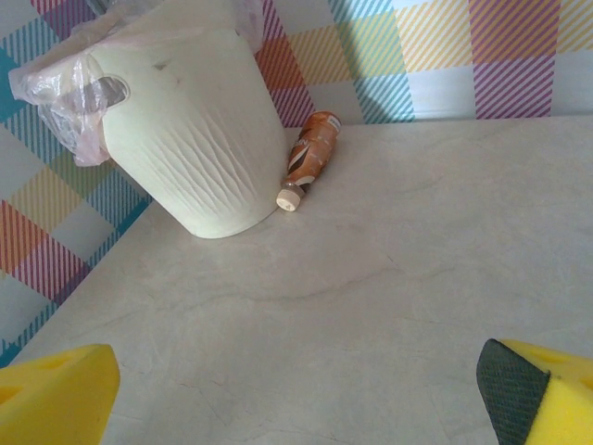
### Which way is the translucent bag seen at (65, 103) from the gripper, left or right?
left

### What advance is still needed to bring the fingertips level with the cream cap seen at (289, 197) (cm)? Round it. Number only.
42

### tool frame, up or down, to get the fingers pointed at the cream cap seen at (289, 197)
down

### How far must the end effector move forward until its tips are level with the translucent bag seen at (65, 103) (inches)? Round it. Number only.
13

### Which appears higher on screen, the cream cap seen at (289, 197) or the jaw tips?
the cream cap seen at (289, 197)

